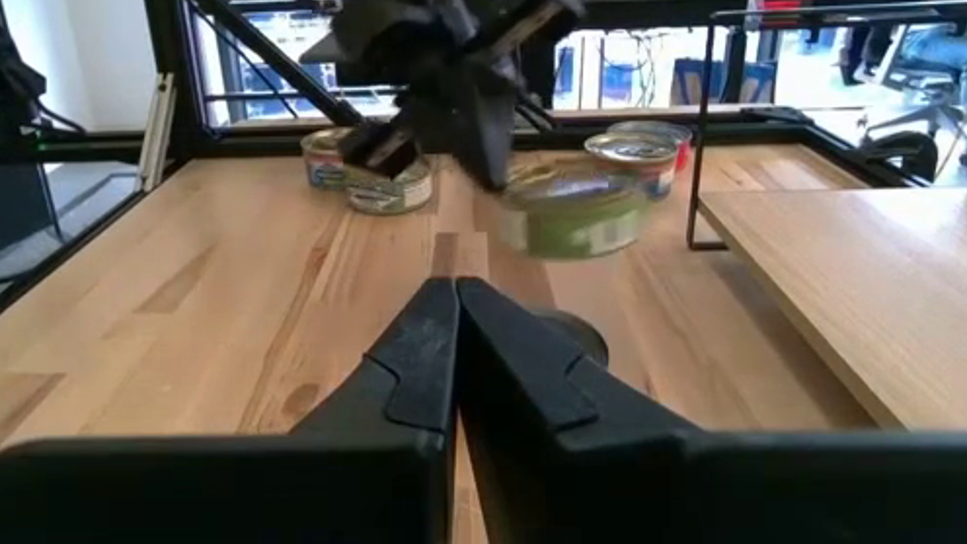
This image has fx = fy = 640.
Suppose you drive the end effector forward by 20 inches. Would you still come up short of the green-labelled tin near (574, 205)?
Answer: nope
How far laterally do the gripper fingers have to travel to be aligned with the green-labelled tin near (574, 205)? I need it in inches.
Answer: right by 3.4 inches
